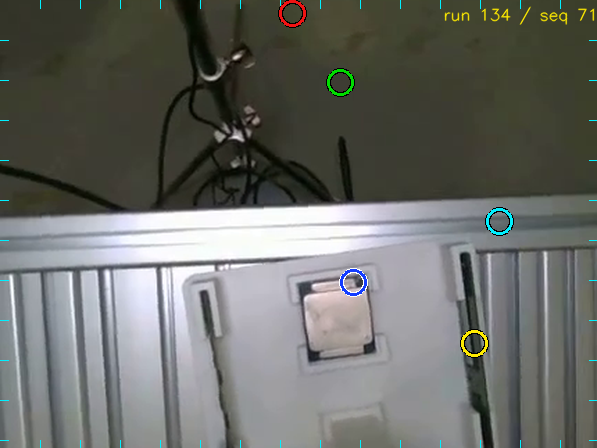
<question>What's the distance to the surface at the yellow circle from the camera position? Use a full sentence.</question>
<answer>The camera sees the surface at the yellow circle at a depth of 352 millimeters.</answer>
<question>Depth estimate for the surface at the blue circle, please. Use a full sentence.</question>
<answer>The distance from the camera to the surface at the blue circle is 353 millimeters.</answer>
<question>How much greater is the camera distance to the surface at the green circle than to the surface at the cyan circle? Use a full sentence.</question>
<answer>The depth of the surface at the green circle exceeds that of the surface at the cyan circle by 884 millimeters.</answer>
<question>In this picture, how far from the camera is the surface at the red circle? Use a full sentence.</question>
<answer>The z-distance from the camera to the surface at the red circle is 1274 millimeters.</answer>
